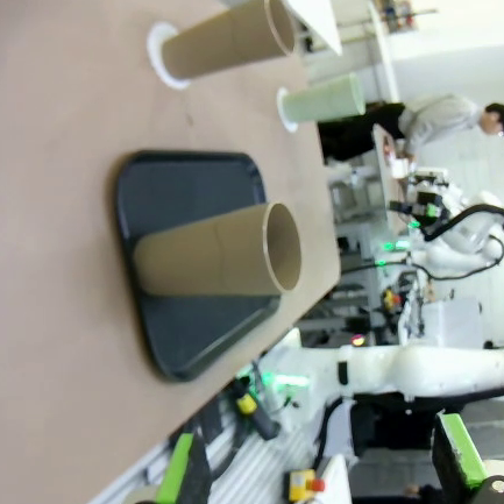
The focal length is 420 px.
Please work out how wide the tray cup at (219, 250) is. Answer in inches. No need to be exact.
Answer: I'd estimate 3 in.
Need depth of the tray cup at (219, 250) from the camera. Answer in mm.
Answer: Somewhere near 363 mm.
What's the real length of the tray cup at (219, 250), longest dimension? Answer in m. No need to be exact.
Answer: I'd say 0.17 m.
